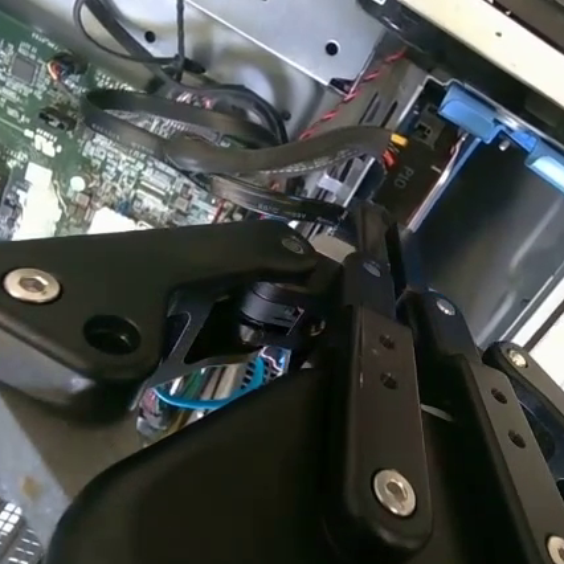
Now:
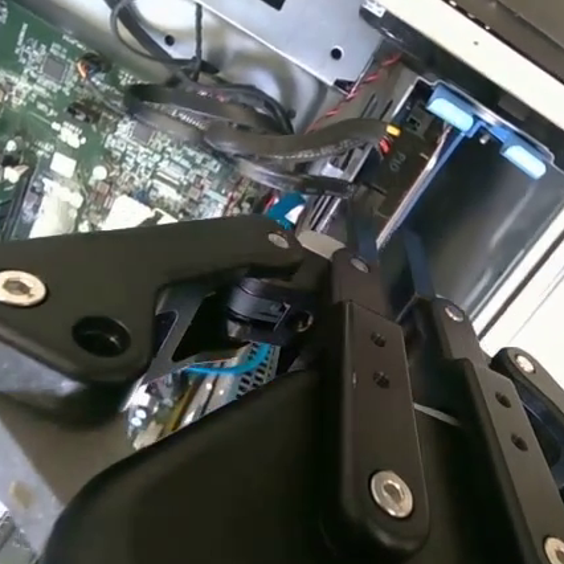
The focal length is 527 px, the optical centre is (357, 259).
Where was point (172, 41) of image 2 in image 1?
[153, 38]
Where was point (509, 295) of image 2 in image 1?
[536, 329]
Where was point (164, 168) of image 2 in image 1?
[149, 177]
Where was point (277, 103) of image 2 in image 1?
[269, 105]
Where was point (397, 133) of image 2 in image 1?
[404, 142]
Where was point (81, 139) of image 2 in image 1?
[56, 147]
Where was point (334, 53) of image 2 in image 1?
[329, 48]
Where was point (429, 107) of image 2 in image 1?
[441, 112]
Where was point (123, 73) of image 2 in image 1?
[100, 74]
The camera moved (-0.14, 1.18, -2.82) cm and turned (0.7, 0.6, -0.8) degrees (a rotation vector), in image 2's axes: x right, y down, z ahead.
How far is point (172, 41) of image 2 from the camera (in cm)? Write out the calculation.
Match in image 1: (153, 38)
Lens distortion: small
Corrected for the turn = (153, 38) rotated by (-0.7, -0.6, 0.8) degrees = (151, 42)
Shift in x = 151 - 172 = -21 px
Pixels from centre = 151 - 357 = -206 px
Depth = (focal length * move right - pixels from centre * move ahead) / shift = (527 * (-0.14) - (-206) * (-2.82)) / (-21) = (-73.78 - 580.92) / (-21) = -654.7 / (-21) = 31.2 cm
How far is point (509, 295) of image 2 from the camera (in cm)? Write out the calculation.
Match in image 1: (536, 329)
Lens distortion: small
Corrected for the turn = (536, 329) rotated by (-0.7, -0.6, 0.8) degrees = (529, 338)
Shift in y = 338 - 295 = 43 px
Pixels from centre = 338 - 259 = 79 px
Depth = (focal length * move down - pixels from centre * move ahead) / shift = (527 * 1.18 - 79 * (-2.82)) / 43 = (621.86 - (-222.78)) / 43 = 844.64 / 43 = 19.6 cm
